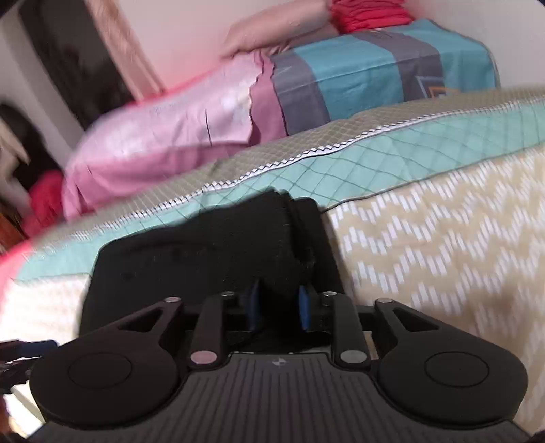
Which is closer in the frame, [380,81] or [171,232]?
[171,232]

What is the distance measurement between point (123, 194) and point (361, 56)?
3.135ft

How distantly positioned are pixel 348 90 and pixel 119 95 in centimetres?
160.9

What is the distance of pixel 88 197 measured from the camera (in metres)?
0.88

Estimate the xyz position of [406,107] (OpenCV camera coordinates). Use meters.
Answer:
(0.172, -0.152, 0.286)

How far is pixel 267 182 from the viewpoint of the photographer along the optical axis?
11.26 inches

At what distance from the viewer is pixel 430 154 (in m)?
0.22

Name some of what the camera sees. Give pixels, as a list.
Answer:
- pants [218, 248]

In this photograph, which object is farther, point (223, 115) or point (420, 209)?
point (223, 115)

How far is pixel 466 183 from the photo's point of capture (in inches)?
7.38

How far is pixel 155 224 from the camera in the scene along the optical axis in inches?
12.75

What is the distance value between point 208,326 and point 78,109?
7.370 feet

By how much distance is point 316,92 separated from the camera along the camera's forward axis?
63.7cm

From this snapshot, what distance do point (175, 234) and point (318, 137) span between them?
0.21 metres

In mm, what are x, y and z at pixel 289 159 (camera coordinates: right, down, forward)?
(14, -73, 297)

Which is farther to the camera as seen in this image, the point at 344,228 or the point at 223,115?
the point at 223,115

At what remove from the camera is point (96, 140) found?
34.76 inches

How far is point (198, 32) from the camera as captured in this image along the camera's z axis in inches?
38.77
